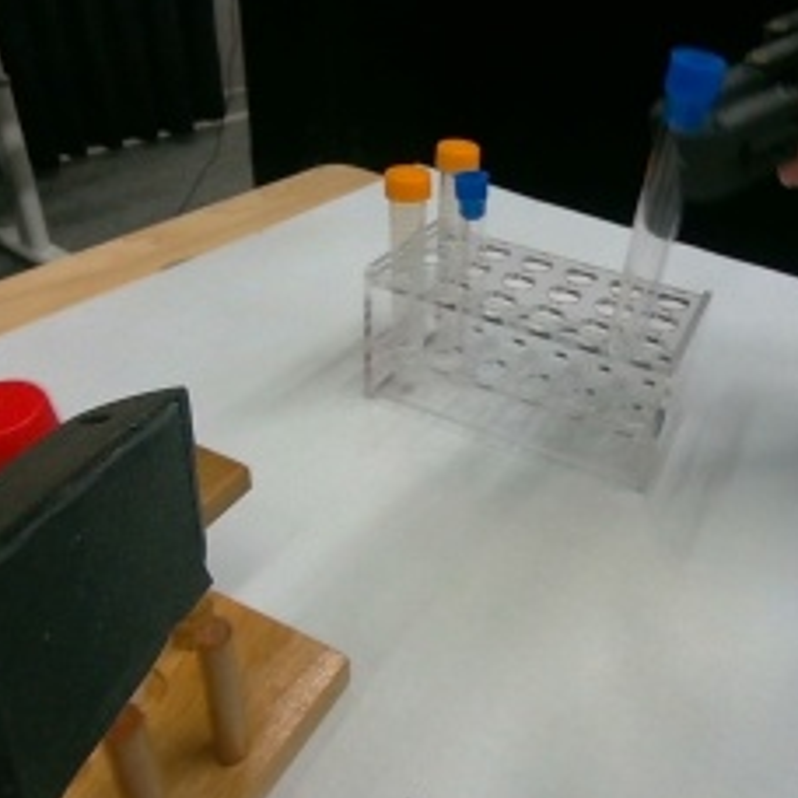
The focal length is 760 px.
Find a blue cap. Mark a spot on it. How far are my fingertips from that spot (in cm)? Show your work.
Where the fingertips would meet: at (565, 440), depth ≈ 11.4 cm
Blue cap: at (698, 68), depth ≈ 22.0 cm
Ahead = object depth − fingertip depth = 22.0 − 11.4 = 10.6 cm
Right of the fingertips ≈ 4.8 cm
Down from the fingertips ≈ -10.1 cm
Straight-line distance = √(ahead² + right² + down²) = √(10.6² + 4.8² + (-10.1)²) = 15.4 cm
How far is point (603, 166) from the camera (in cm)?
109.3
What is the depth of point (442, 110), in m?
1.26
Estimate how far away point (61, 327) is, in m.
0.43
